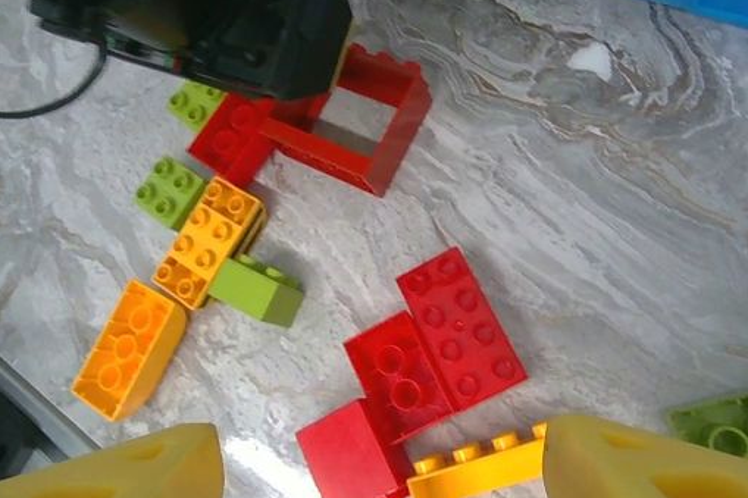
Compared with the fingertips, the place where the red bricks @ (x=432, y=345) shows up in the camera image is higher.
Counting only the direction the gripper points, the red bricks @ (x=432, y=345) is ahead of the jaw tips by 13 cm.
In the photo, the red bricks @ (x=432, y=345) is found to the right of the gripper.
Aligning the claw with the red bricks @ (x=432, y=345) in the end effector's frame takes 2 cm to the right and 8 cm down.
